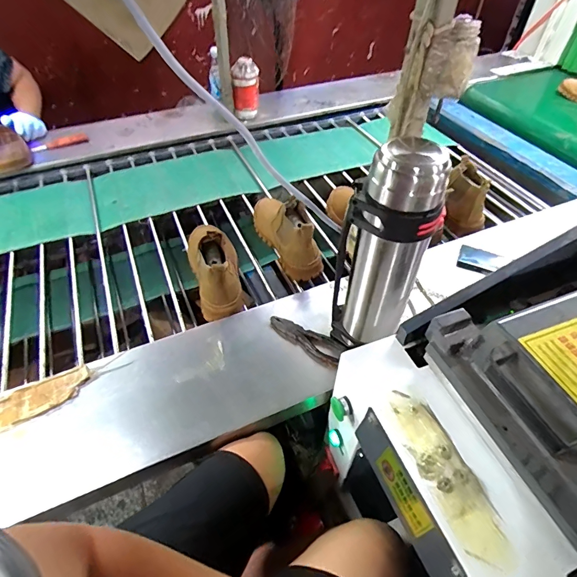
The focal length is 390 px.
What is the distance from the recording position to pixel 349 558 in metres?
0.58

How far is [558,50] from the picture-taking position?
2116 mm

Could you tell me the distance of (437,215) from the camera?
0.53 m

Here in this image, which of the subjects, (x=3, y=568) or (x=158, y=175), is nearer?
(x=3, y=568)

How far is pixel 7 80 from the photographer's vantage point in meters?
1.30

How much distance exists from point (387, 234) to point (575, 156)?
137.7 centimetres

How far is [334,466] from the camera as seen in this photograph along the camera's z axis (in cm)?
80.0

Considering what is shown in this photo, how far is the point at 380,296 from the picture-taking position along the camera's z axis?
66.6 centimetres

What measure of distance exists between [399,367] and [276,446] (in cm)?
25.9

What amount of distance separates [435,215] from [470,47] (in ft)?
0.75

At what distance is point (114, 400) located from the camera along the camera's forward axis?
70.5 cm

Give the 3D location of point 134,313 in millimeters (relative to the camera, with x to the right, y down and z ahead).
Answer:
(-540, 89, 1370)

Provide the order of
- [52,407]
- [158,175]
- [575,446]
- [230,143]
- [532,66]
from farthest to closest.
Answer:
1. [532,66]
2. [230,143]
3. [158,175]
4. [52,407]
5. [575,446]

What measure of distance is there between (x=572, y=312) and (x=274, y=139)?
133.0 centimetres

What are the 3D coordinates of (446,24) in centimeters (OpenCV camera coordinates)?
(20.4, -34.0, 50.3)

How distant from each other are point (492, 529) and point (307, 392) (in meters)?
0.35

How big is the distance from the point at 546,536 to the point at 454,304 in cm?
29.6

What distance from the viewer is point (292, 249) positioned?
917mm

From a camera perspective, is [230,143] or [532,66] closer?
[230,143]

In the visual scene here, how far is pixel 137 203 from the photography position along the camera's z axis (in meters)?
1.19

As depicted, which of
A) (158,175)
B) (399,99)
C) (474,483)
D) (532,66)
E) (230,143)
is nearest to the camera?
(474,483)

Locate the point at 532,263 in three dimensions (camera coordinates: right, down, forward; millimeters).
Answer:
(376, -38, 601)

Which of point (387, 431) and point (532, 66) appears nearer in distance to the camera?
point (387, 431)
